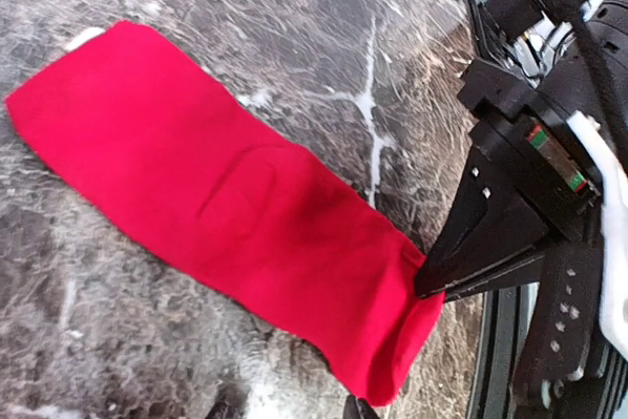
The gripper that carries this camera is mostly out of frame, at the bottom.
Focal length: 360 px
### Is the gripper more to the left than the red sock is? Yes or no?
No

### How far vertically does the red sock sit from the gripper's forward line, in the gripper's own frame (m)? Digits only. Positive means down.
-0.037

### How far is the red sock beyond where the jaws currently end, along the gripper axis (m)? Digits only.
0.072

